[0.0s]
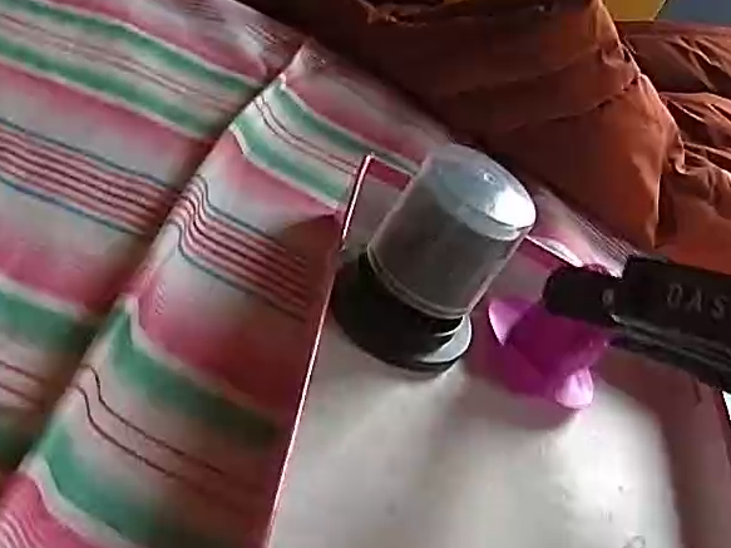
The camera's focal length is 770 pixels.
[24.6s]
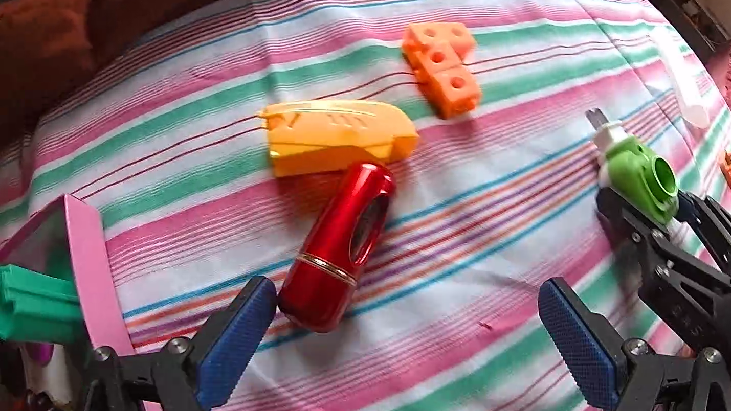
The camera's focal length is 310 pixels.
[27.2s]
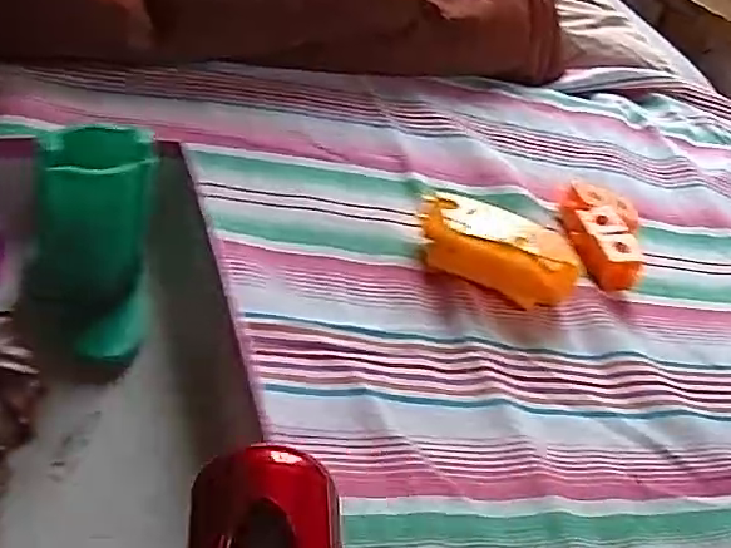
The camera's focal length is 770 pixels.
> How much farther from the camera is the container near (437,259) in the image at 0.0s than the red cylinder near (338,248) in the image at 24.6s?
13.4 centimetres.
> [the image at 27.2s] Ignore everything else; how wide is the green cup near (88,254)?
About 3.5 centimetres.
